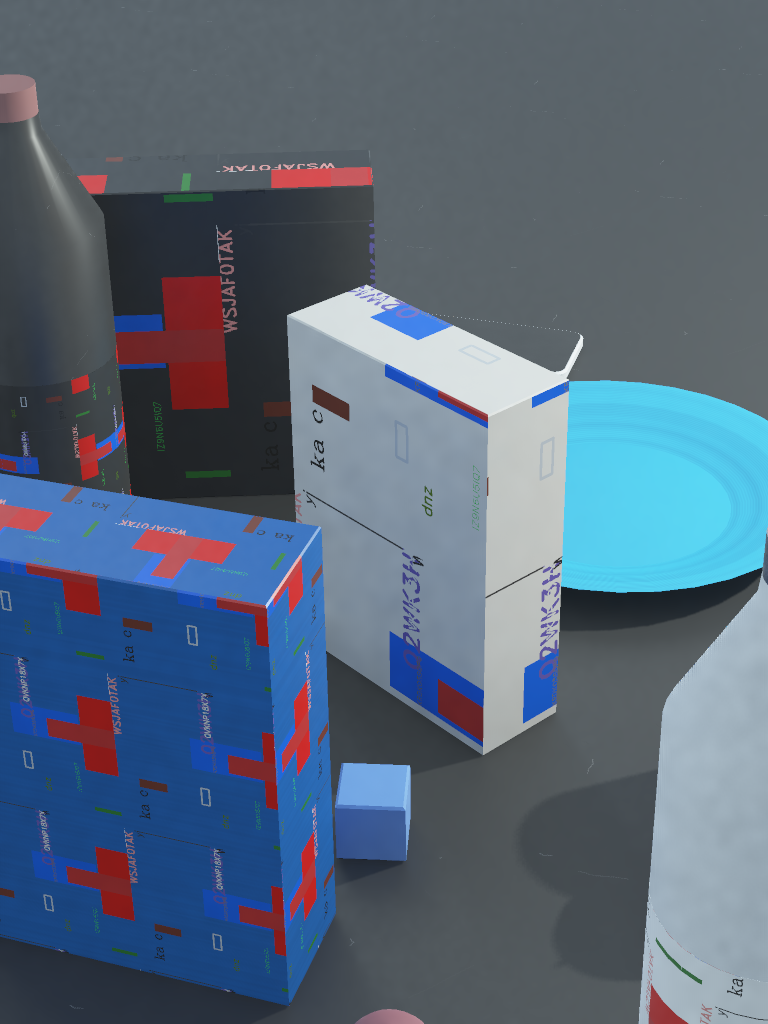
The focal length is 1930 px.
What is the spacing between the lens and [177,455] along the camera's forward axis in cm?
123.5

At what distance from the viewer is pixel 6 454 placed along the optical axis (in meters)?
1.082

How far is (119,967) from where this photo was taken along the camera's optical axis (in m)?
0.894

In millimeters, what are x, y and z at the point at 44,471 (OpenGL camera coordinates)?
(-191, 23, -1084)

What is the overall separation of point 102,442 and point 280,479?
181mm

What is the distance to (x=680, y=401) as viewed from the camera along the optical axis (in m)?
1.314

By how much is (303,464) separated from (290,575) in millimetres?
278

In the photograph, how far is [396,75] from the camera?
1953mm

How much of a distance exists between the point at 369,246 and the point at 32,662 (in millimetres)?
440

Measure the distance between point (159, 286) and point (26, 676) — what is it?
0.411 meters

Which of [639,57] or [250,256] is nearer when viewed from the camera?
[250,256]

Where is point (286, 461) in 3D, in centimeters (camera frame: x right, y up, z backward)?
(-6.3, 3.2, -124.1)

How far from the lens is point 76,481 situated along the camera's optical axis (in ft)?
3.586

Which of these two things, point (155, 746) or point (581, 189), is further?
point (581, 189)

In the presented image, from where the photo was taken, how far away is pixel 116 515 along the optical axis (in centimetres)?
81.7

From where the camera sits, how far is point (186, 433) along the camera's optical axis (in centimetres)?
122.7

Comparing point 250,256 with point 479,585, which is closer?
point 479,585
